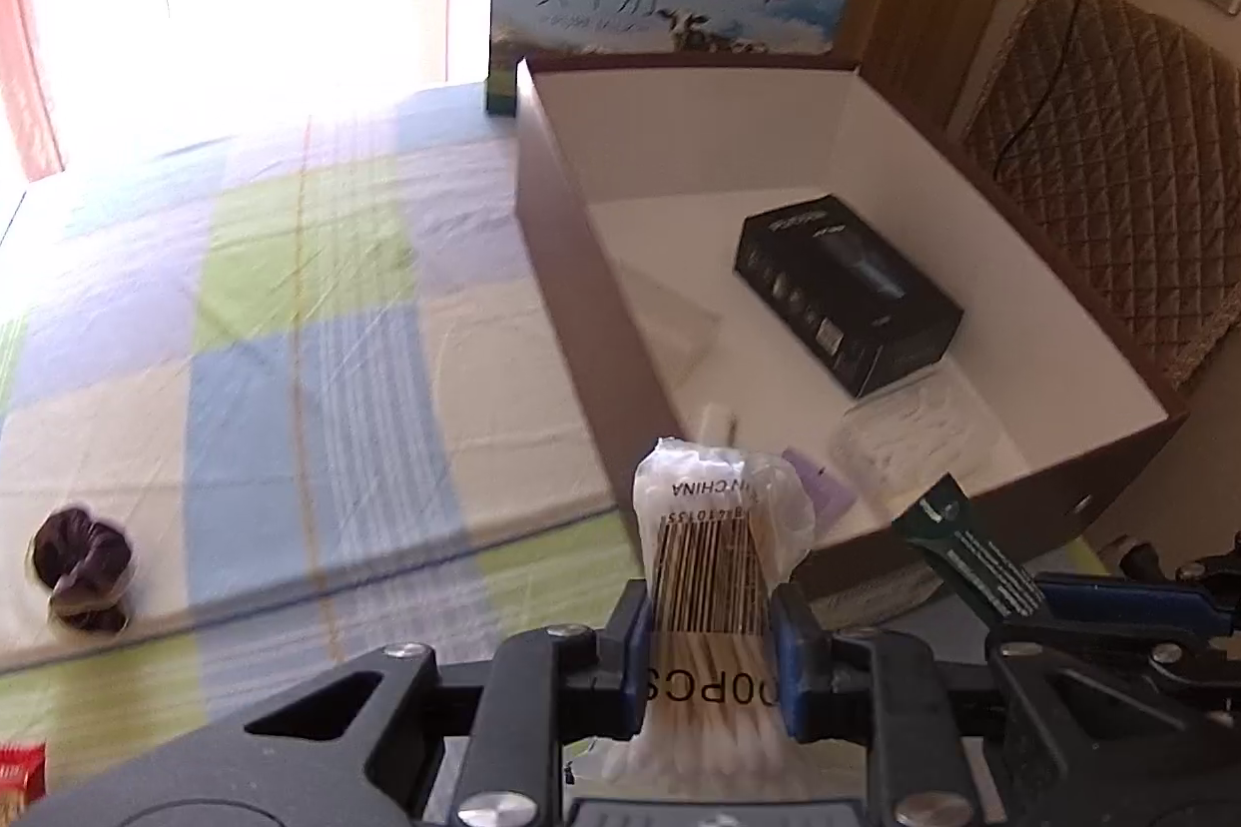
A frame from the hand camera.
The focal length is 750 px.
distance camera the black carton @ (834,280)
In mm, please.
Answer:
It's roughly 422mm from the lens.
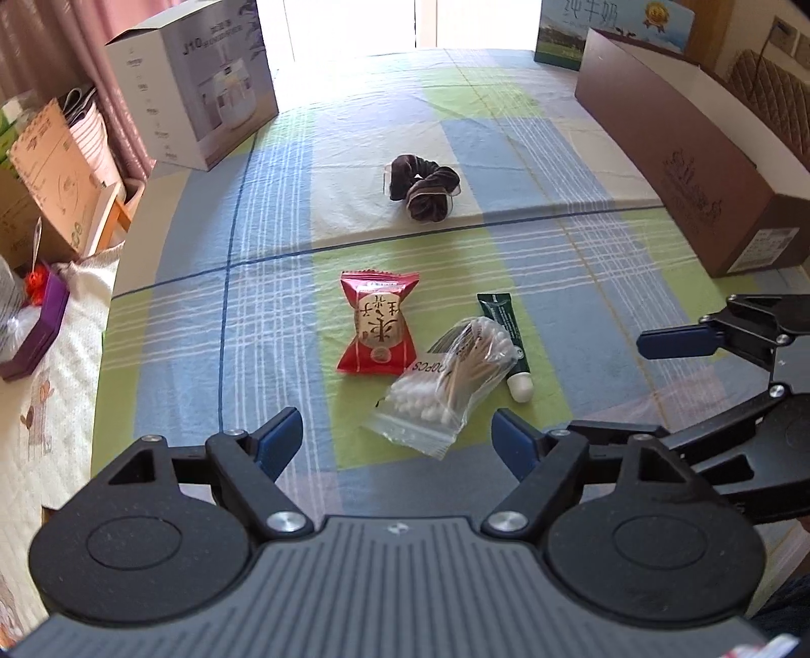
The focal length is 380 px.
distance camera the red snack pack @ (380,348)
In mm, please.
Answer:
It's roughly 224mm from the lens.
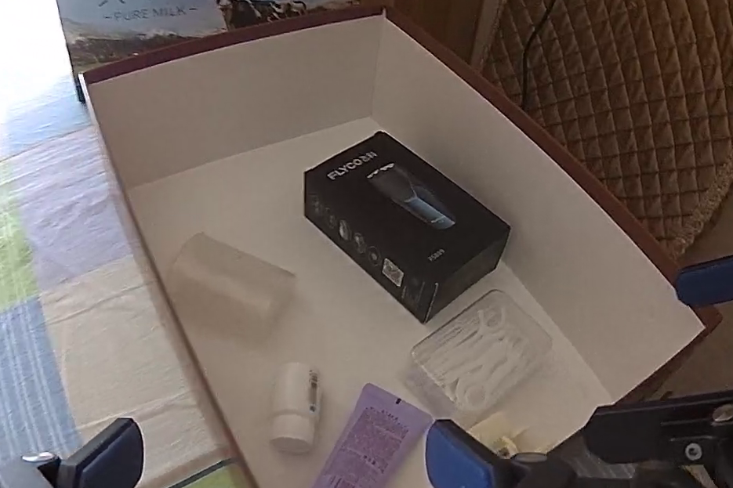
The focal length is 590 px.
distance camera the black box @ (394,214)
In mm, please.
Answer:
It's roughly 372mm from the lens.
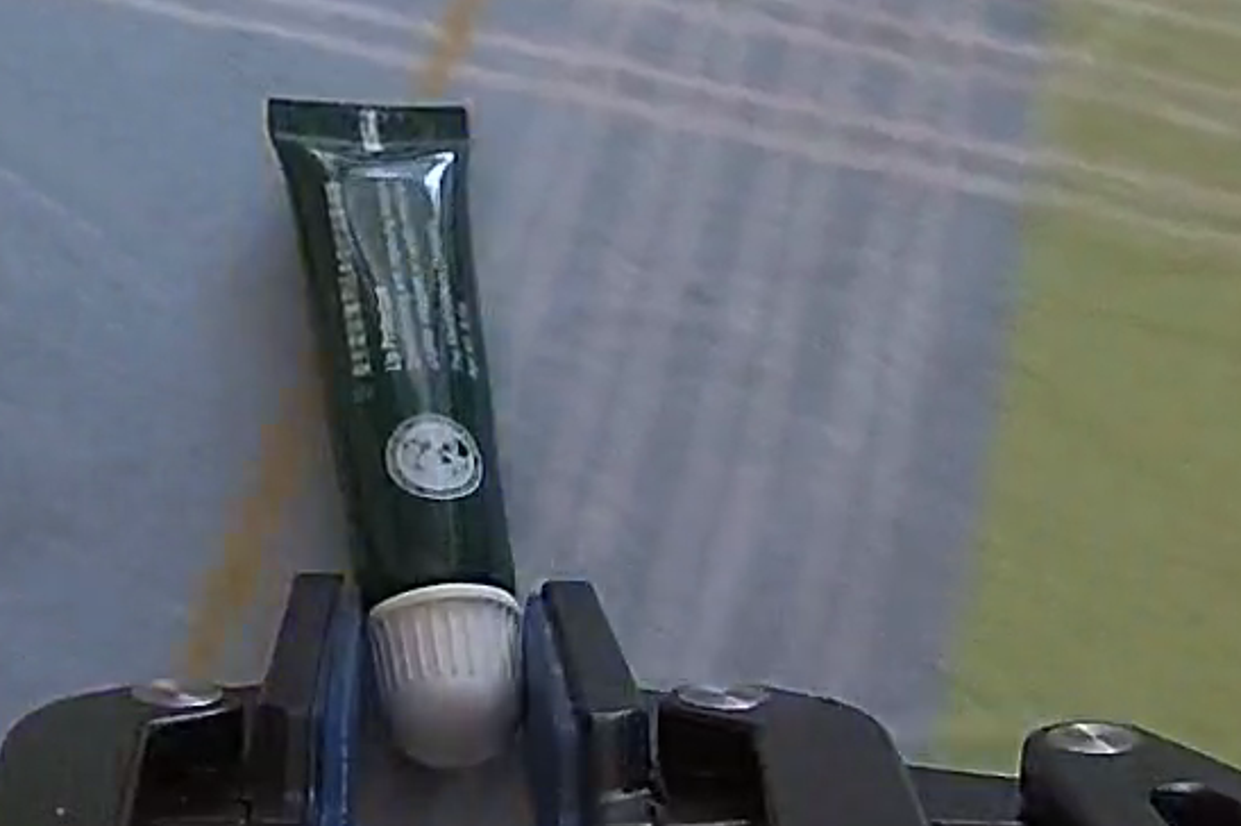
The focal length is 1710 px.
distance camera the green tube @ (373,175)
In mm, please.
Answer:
It's roughly 188mm from the lens.
